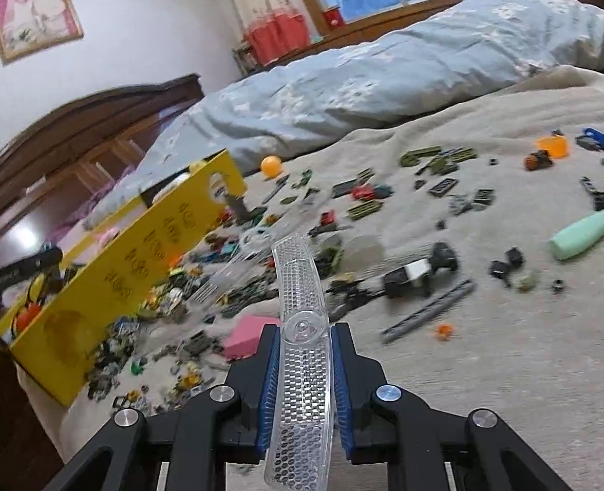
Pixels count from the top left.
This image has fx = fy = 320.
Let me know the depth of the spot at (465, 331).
5.9 in

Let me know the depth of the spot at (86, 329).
11.2 in

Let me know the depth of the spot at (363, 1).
83.3 in

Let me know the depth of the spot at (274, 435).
3.6 in

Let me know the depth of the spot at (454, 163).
12.4 in

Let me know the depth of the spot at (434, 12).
63.9 in

